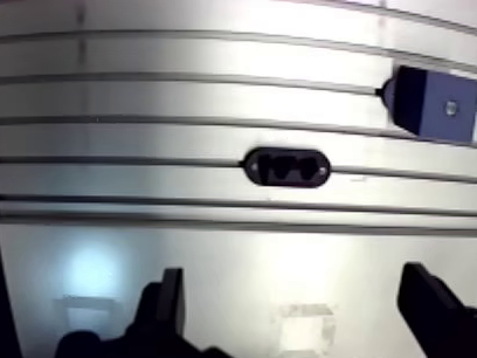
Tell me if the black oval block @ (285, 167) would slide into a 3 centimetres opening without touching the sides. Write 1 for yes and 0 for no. 0
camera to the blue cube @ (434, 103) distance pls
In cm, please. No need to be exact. About 43 centimetres.
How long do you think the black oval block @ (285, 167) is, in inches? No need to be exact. About 4 inches.
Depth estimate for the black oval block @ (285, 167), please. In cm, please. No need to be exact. About 51 centimetres.
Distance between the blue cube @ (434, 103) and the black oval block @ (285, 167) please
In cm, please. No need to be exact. About 19 centimetres.
